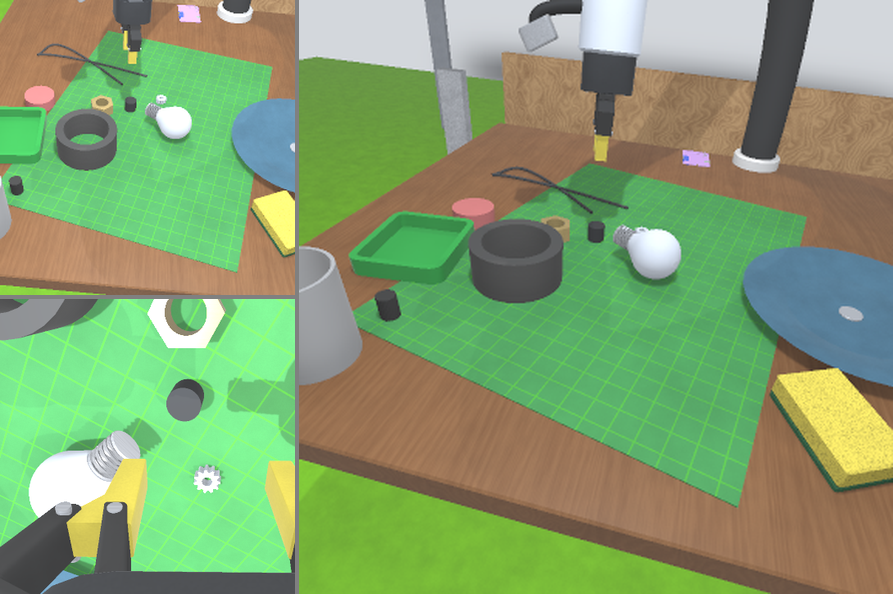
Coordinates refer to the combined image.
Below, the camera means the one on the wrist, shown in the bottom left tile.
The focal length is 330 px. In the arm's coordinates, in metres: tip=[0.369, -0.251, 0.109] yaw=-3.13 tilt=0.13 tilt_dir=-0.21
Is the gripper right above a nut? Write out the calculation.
Nut: at (179, 334)
Spot straight below the gripper: (220, 393)
Offset right in the image ≈ -0.026 m
Offset up in the image ≈ 0.041 m
Image right, in the arm's axes = (cos(yaw), sin(yaw)) = (cos(-3.13), sin(-3.13)) = (-1.000, -0.012)
Image up, in the arm's axes = (-sin(yaw), cos(yaw)) = (0.012, -1.000)
Move = offset right × image right + offset up × image up = -0.026 × (-1.000, -0.012) + 0.041 × (0.012, -1.000) = (0.026, -0.041) m
Goal = tip + move = (0.369, -0.251) + (0.026, -0.041) = (0.395, -0.292) m
Length of the move = √(0.026² + (-0.041)²) = 0.049 m
Lined up (within 0.02 m)? 0.049 ≥ 0.02, so no
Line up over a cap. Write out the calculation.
Cap: at (185, 400)
Spot straight below the gripper: (220, 393)
Offset right in the image ≈ -0.021 m
Offset up in the image ≈ 0.001 m
Image right, in the arm's axes = (cos(yaw), sin(yaw)) = (cos(-3.13), sin(-3.13)) = (-1.000, -0.012)
Image up, in the arm's axes = (-sin(yaw), cos(yaw)) = (0.012, -1.000)
Move = offset right × image right + offset up × image up = -0.021 × (-1.000, -0.012) + 0.001 × (0.012, -1.000) = (0.021, -0.001) m
Goal = tip + move = (0.369, -0.251) + (0.021, -0.001) = (0.390, -0.252) m
Length of the move = √(0.021² + (-0.001)²) = 0.021 m
Lined up already (within 0.02 m)? 0.021 ≥ 0.02, so no
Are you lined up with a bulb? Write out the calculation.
Bulb: at (80, 473)
Spot straight below the gripper: (220, 393)
Offset right in the image ≈ -0.089 m
Offset up in the image ≈ -0.045 m
Image right, in the arm's axes = (cos(yaw), sin(yaw)) = (cos(-3.13), sin(-3.13)) = (-1.000, -0.012)
Image up, in the arm's axes = (-sin(yaw), cos(yaw)) = (0.012, -1.000)
Move = offset right × image right + offset up × image up = -0.089 × (-1.000, -0.012) + (-0.045) × (0.012, -1.000) = (0.088, 0.046) m
Goal = tip + move = (0.369, -0.251) + (0.088, 0.046) = (0.457, -0.205) m
Length of the move = √(0.088² + 0.046²) = 0.099 m
Lined up (within 0.02 m)? 0.099 ≥ 0.02, so no
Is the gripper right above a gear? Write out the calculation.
Gear: at (206, 483)
Spot straight below the gripper: (220, 393)
Offset right in the image ≈ -0.007 m
Offset up in the image ≈ -0.070 m
Image right, in the arm's axes = (cos(yaw), sin(yaw)) = (cos(-3.13), sin(-3.13)) = (-1.000, -0.012)
Image up, in the arm's axes = (-sin(yaw), cos(yaw)) = (0.012, -1.000)
Move = offset right × image right + offset up × image up = -0.007 × (-1.000, -0.012) + (-0.070) × (0.012, -1.000) = (0.006, 0.070) m
Goal = tip + move = (0.369, -0.251) + (0.006, 0.070) = (0.375, -0.181) m
Length of the move = √(0.006² + 0.070²) = 0.070 m
Lined up (within 0.02 m)? 0.070 ≥ 0.02, so no
